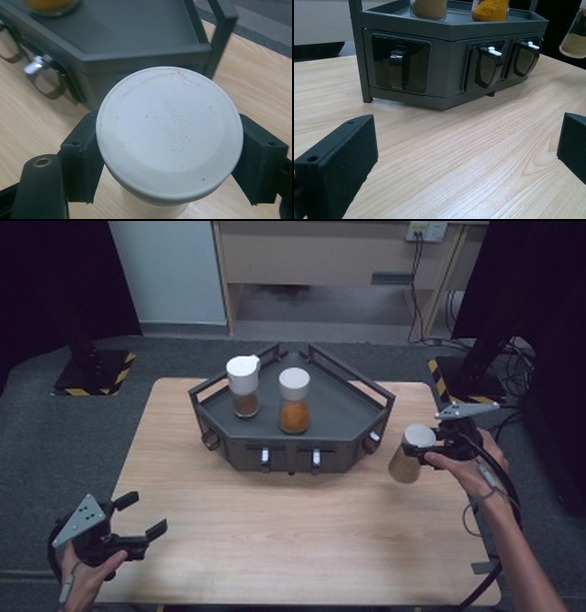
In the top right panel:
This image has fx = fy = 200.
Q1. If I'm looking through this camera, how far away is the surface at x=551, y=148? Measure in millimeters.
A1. Approximately 321 mm

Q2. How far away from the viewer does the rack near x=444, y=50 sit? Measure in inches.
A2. Approximately 12.3 in

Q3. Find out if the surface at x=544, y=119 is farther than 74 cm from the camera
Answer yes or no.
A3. No

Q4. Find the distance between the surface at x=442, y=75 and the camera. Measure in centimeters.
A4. Approximately 33.7 cm

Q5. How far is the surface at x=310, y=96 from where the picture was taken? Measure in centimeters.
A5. Approximately 38.8 cm

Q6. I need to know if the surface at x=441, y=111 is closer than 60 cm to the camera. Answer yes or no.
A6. Yes

